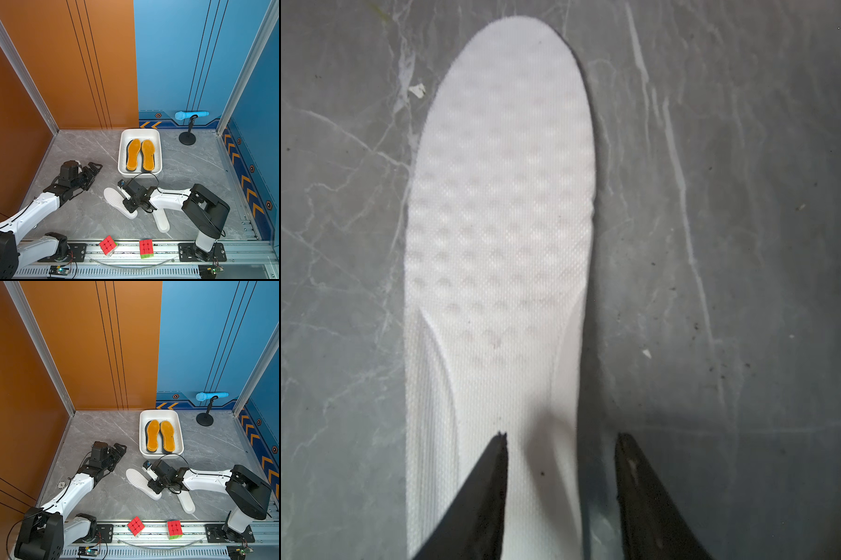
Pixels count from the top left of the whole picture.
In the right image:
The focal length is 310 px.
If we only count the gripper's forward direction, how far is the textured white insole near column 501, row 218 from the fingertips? Along the tool axis, the textured white insole near column 501, row 218 sits beyond the tool tip by 53 millimeters.
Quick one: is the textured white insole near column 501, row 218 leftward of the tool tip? Yes.
